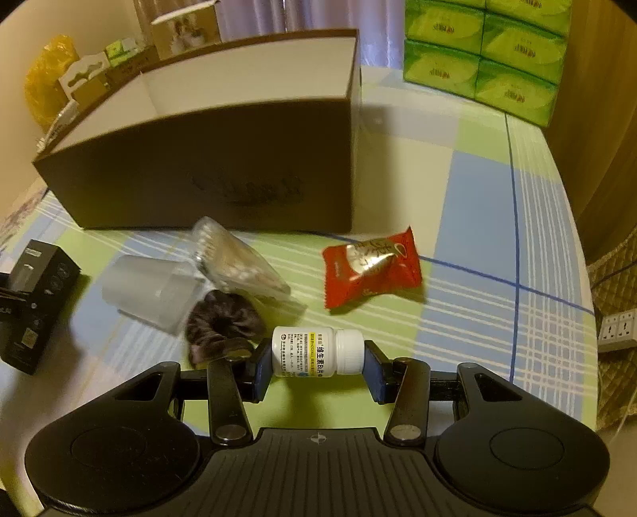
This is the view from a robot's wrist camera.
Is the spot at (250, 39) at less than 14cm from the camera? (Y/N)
N
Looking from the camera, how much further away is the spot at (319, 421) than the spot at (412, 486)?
By about 12.3cm.
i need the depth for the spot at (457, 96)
Its depth is about 39.0cm.
